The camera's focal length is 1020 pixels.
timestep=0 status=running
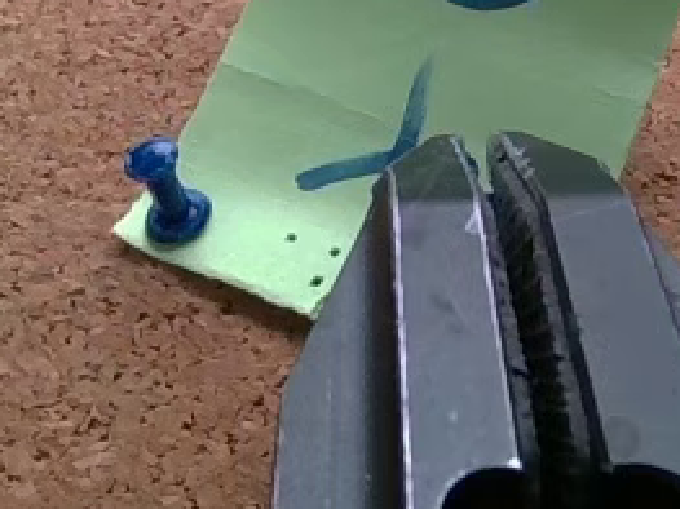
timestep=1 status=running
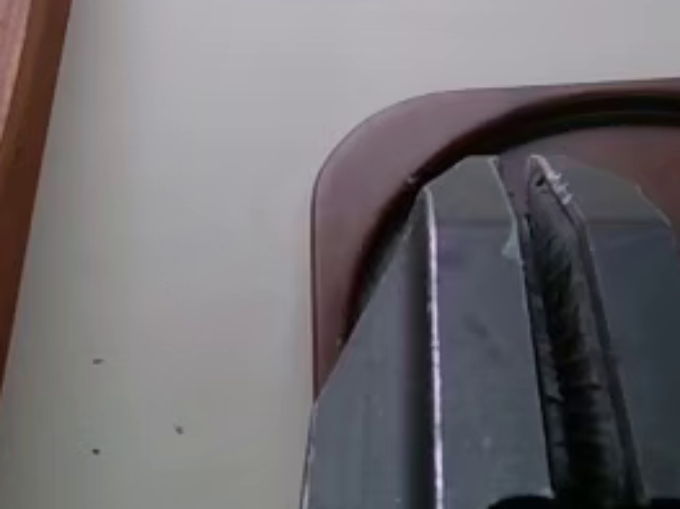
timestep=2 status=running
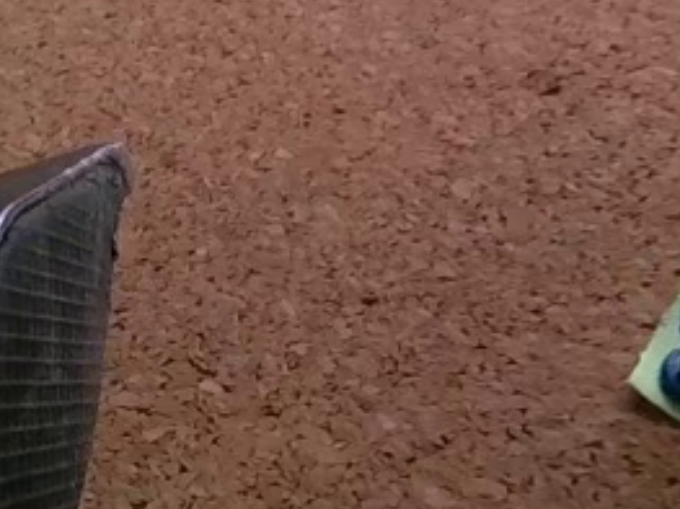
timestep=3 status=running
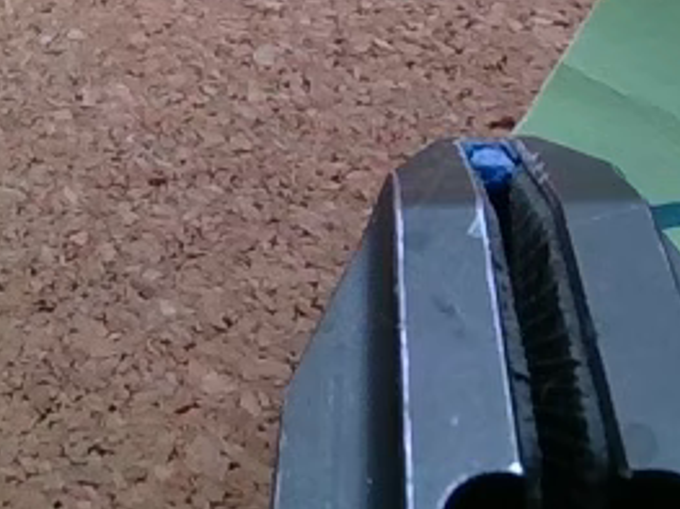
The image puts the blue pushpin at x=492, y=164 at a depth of 94 millimeters.
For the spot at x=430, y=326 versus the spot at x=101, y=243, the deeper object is the spot at x=101, y=243.
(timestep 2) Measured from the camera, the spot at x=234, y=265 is 133 millimeters away.
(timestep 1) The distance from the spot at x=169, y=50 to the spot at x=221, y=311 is 56 millimeters.
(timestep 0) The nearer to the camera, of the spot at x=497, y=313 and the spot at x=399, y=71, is the spot at x=497, y=313.
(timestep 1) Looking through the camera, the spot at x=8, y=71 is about 156 millimeters away.
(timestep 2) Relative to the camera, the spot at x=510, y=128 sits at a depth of 142 millimeters.
